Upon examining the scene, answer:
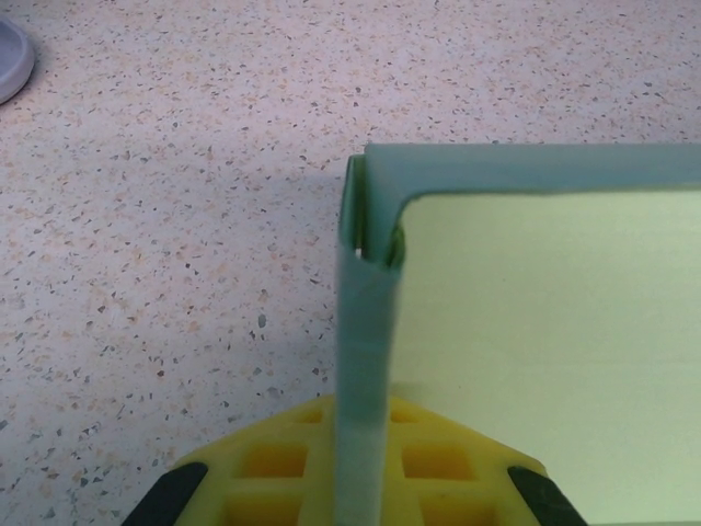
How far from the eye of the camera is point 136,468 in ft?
0.464

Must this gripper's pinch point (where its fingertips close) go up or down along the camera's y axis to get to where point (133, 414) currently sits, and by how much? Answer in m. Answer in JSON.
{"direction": "down", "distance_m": 0.020}

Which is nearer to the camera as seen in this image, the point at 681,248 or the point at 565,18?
the point at 681,248

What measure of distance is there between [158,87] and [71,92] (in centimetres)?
4.6

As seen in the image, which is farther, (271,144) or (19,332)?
(271,144)

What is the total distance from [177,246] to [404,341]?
13.3 centimetres

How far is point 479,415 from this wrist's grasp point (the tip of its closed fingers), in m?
0.028

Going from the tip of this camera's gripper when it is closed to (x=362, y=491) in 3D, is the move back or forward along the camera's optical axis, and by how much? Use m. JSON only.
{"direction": "back", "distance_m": 0.035}

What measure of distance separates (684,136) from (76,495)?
12.48 inches

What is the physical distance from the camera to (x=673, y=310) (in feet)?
0.278

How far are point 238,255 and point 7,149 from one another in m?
0.134

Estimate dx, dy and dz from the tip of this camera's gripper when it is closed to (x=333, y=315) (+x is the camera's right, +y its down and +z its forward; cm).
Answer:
(-0.8, -1.3, 7.8)

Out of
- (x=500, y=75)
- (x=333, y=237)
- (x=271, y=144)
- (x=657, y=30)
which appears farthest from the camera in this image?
(x=657, y=30)

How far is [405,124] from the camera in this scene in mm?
224

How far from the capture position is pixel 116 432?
14.7 cm

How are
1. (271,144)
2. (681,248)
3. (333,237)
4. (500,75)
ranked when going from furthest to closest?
(500,75) > (271,144) > (333,237) > (681,248)

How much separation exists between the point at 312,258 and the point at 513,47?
190 mm

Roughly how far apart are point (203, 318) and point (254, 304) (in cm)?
2.1

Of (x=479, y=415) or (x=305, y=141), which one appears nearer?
(x=479, y=415)

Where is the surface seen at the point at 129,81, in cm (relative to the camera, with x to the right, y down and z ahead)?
(-12.2, -10.0, 23.4)

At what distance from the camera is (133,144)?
21.2cm

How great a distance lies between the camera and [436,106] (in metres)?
0.231

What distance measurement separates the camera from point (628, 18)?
0.916 feet

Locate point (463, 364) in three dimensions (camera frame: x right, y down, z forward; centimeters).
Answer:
(2.4, 2.1, 8.8)

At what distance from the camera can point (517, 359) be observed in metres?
0.089

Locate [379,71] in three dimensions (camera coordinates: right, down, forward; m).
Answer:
(0.017, -0.109, 0.244)

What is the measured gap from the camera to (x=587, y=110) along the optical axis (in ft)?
0.768
